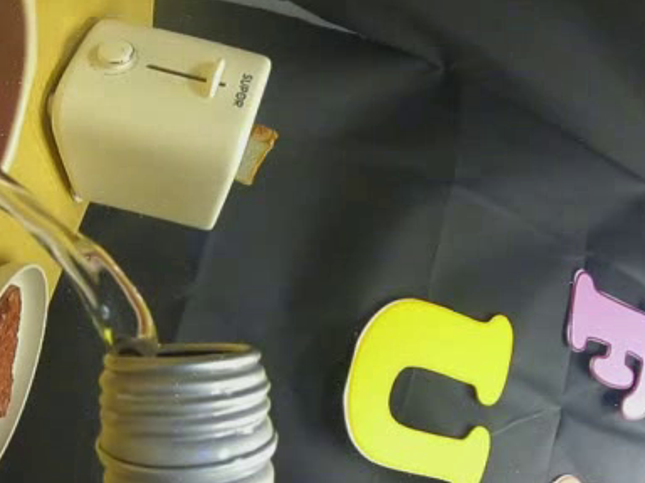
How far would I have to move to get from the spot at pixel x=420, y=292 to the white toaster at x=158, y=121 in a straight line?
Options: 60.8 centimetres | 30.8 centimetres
60.8 centimetres
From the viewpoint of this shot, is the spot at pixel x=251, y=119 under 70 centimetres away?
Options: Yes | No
Yes
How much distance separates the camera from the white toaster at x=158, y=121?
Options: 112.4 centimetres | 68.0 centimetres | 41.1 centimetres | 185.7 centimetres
41.1 centimetres
